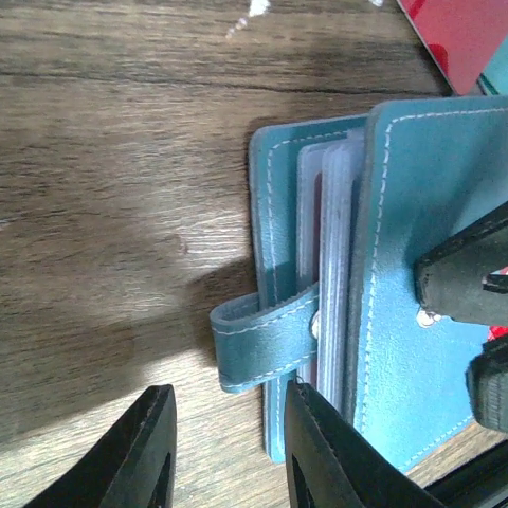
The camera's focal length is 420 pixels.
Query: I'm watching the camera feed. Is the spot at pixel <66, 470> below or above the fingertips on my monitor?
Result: The spot at pixel <66, 470> appears below the fingertips in the shot.
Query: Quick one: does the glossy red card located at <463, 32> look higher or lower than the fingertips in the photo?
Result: The glossy red card located at <463, 32> is higher in the photo.
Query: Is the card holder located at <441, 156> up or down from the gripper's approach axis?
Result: For pointing at the card holder located at <441, 156>, the required vertical shift in the tool frame is up.
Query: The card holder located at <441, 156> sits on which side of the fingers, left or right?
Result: Going by the photo, right.
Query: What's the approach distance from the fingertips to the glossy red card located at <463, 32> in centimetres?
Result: Approximately 5.7 cm.
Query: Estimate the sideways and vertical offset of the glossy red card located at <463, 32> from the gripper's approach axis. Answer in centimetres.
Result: You'd move 6.4 cm to the right and 8.0 cm up.
